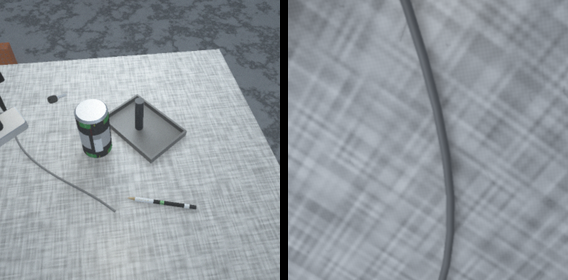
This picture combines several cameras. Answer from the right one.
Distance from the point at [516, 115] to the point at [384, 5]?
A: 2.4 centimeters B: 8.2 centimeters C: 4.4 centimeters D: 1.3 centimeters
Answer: B: 8.2 centimeters
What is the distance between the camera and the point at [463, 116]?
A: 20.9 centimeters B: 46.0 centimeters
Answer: A: 20.9 centimeters
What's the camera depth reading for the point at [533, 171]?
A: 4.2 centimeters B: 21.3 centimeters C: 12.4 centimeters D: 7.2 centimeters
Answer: B: 21.3 centimeters
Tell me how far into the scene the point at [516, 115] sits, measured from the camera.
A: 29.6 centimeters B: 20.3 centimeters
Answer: B: 20.3 centimeters
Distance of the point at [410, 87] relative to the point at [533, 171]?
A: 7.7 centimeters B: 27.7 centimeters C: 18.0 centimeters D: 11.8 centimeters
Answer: A: 7.7 centimeters
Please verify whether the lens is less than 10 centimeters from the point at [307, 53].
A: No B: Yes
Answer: A: No
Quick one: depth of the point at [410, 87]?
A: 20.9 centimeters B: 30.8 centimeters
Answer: A: 20.9 centimeters
